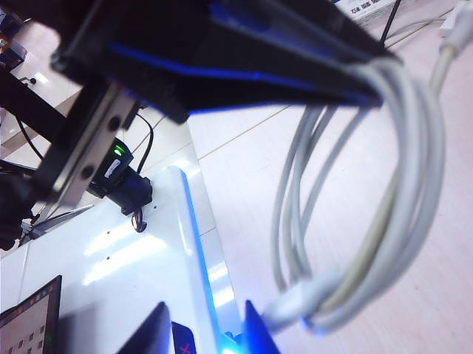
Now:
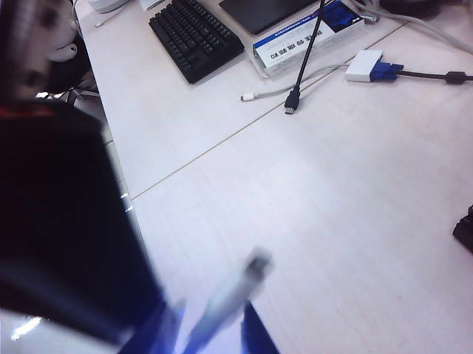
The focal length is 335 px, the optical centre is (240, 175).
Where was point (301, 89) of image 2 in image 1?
[387, 46]
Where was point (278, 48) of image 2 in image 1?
[360, 2]
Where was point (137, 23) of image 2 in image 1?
out of view
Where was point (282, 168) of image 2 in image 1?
[359, 133]
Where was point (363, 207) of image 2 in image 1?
[454, 178]
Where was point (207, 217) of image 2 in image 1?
[273, 181]
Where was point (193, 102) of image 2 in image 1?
hidden
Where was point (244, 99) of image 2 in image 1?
hidden
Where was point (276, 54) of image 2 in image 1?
[358, 9]
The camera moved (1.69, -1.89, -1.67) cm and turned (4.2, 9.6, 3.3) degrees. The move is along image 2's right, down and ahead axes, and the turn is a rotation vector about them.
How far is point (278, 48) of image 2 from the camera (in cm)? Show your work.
In image 1: (360, 2)
Lens distortion: small
With the camera's turn undone = (360, 2) rotated by (-4.2, -9.6, -3.3) degrees = (288, 34)
Disparity in y = 34 − 48 = -14 px
Pixels from centre = 34 − 175 = -141 px
Depth = (focal length × move down − pixels from centre × move ahead) / disparity = (335 × (-1.89) − (-141) × (-1.67)) / (-14) = (-633.15 − 235.47) / (-14) = -868.62 / (-14) = 62.0 cm
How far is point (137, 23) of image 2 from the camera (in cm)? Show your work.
In image 1: out of view, so can't triangulate
Depth ≈ 101.5 cm
